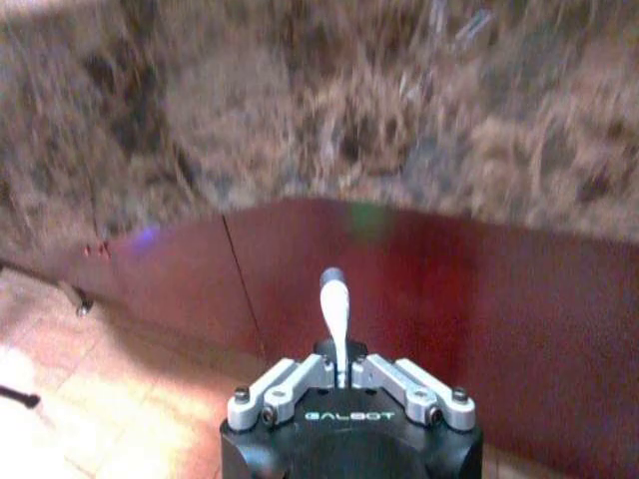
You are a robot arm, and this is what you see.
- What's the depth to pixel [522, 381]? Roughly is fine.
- 464 millimetres
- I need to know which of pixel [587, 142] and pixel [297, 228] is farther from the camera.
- pixel [297, 228]
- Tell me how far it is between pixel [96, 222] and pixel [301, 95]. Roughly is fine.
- 261 millimetres
